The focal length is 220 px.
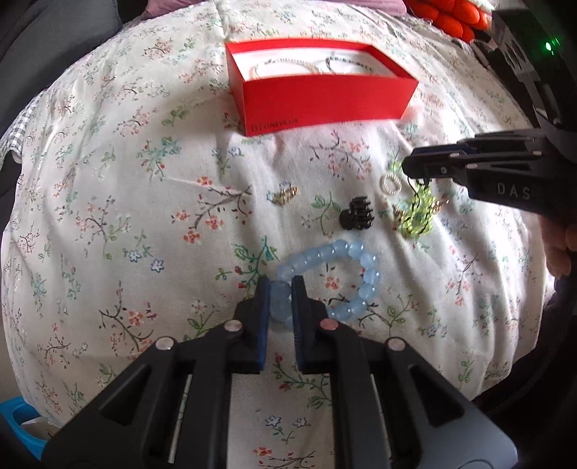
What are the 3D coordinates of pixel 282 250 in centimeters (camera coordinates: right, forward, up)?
(0.2, 14.3, -1.5)

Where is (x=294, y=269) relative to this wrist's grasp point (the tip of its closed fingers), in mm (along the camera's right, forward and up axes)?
(10, 6, 8)

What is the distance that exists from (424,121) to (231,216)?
0.24m

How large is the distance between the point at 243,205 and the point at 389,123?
0.582 feet

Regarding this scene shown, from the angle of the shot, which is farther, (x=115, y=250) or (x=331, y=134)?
(x=331, y=134)

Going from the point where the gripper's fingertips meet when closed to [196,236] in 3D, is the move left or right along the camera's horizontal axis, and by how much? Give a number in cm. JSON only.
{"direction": "left", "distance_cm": 5.5}

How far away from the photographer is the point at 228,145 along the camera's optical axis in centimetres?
16.8

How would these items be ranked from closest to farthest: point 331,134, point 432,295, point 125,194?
point 432,295 < point 125,194 < point 331,134

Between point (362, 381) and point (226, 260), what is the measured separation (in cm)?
10.8

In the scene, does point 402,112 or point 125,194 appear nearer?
point 125,194

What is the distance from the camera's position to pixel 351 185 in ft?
0.54

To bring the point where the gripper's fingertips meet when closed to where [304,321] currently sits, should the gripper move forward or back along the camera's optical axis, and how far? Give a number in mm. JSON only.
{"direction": "back", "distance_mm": 49}

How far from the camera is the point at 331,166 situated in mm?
169

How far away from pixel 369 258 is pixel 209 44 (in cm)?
36.6

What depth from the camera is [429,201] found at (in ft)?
0.48

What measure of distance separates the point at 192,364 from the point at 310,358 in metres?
0.04

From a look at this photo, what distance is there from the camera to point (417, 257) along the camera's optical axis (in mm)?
145

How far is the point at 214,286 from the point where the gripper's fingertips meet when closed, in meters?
0.04

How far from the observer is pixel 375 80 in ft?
0.49

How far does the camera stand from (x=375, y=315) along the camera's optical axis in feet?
0.43

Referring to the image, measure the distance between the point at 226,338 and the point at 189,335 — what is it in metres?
0.07

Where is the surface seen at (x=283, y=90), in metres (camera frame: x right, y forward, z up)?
(0.003, 0.144, 0.102)

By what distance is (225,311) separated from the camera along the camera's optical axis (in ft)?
0.41

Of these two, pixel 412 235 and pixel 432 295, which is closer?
pixel 432 295

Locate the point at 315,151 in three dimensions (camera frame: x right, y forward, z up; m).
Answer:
(0.030, 0.172, 0.062)

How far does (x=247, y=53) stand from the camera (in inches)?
6.85

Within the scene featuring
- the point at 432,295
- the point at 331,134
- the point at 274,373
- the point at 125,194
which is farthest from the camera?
the point at 331,134
